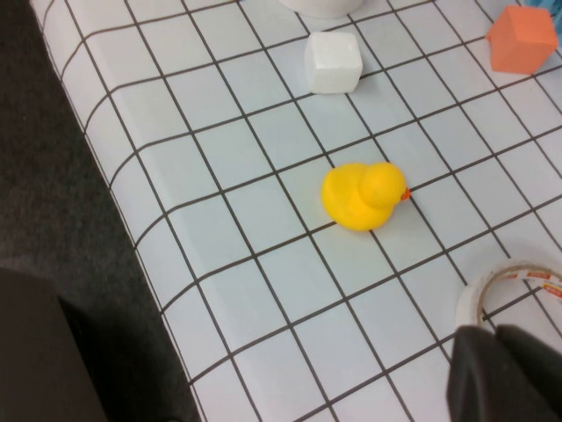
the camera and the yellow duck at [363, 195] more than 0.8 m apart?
No
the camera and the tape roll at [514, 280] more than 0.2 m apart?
Yes
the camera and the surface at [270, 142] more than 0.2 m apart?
Yes
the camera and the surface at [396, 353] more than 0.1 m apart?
Yes
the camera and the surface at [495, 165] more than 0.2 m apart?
Yes
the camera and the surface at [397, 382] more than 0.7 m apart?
No
